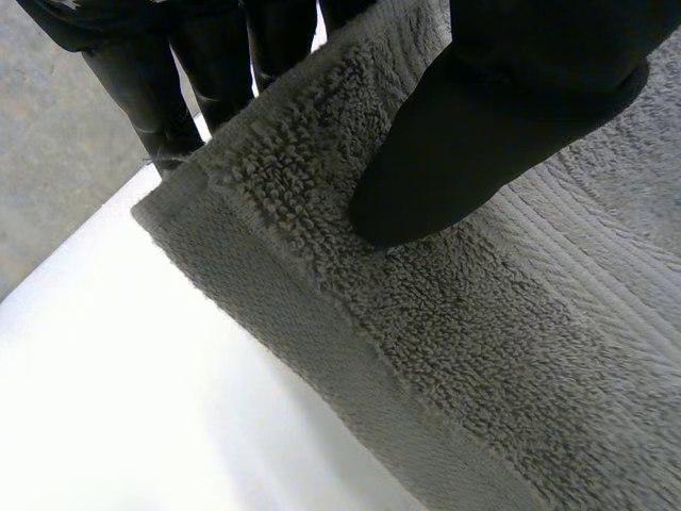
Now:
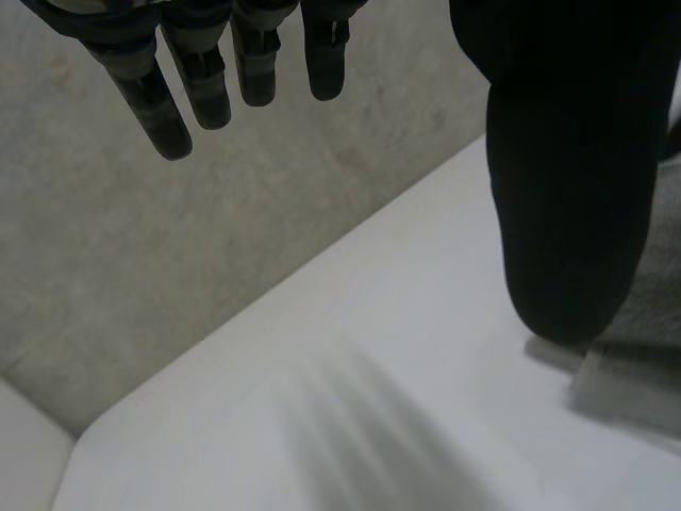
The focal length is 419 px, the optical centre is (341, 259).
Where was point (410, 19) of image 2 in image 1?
out of view
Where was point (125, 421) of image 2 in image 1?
[38, 296]
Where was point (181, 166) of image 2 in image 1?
out of view
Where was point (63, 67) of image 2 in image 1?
out of view
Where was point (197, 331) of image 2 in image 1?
[97, 193]
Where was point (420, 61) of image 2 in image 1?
out of view
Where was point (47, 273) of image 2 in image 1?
out of view
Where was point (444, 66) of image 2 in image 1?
out of view
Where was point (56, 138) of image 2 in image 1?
out of view
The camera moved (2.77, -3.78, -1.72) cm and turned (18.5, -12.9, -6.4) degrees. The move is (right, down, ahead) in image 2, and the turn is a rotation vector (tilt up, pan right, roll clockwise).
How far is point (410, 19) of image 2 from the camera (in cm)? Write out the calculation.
Match in image 1: out of view, so can't triangulate
Estimated depth ≈ 68.6 cm
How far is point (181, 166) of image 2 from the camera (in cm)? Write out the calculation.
Match in image 1: out of view, so can't triangulate
Estimated depth ≈ 60.5 cm
